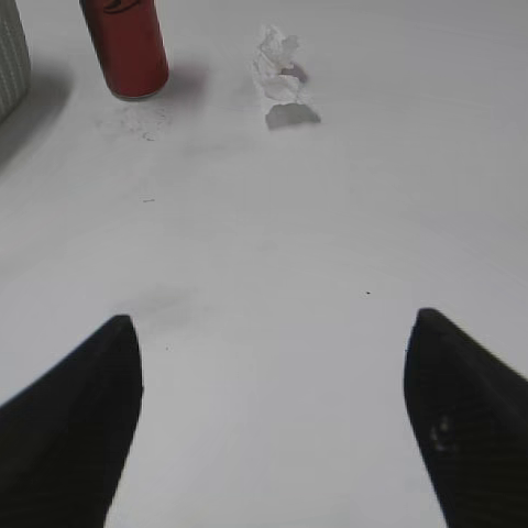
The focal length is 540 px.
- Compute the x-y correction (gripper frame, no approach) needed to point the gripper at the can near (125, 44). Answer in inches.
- 4.1 in to the left / 1.6 in up
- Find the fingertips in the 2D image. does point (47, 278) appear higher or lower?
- higher
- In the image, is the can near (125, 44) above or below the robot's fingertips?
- above
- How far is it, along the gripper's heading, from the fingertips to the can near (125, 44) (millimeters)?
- 328 mm
